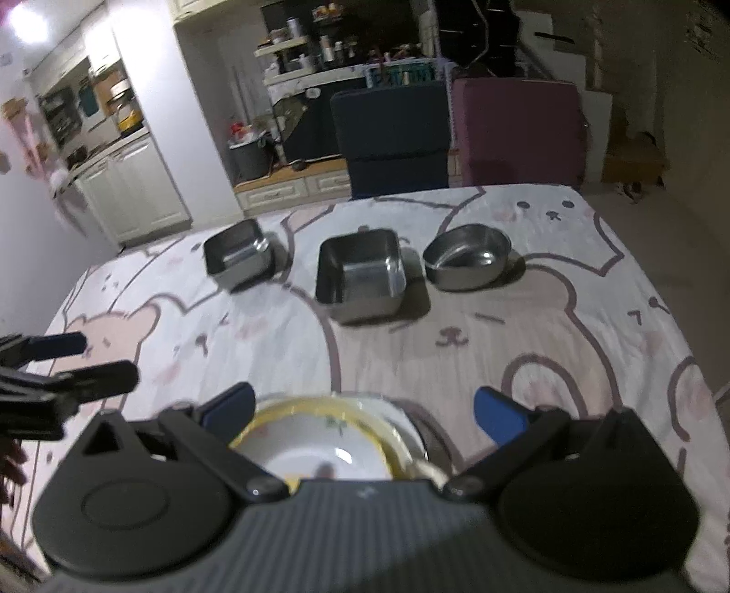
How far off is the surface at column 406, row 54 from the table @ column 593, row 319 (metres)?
~2.04 meters.
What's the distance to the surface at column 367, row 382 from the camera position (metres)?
~0.35 meters.
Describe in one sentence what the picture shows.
A black gripper with blue pads is over a table with a cartoon bear cover, where stacked dishes and three metal containers sit, with chairs and a kitchen area behind.
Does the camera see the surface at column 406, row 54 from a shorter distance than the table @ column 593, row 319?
No.
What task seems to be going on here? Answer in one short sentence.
A gripper seems to be handling or sorting dishes and metal containers on a table.
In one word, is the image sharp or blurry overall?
Blurry
